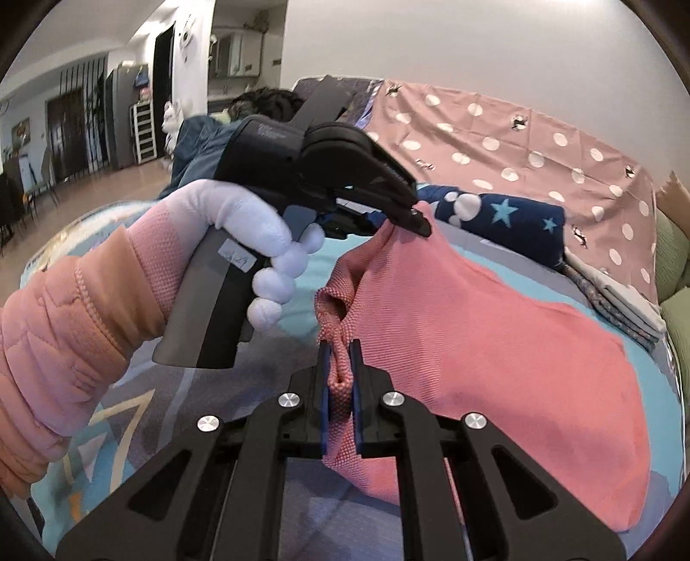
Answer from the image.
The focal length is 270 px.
the point at <306, 286> compared to the point at <550, 231>, nearer: point at <306, 286>
camera-to-point at <195, 138> distance (centimetres): 85.5
camera-to-point at <210, 89> distance (centimetres): 242.5
the point at <196, 285> range from camera (centimetres): 10.9
the point at <514, 218> z-depth (centimetres): 39.2
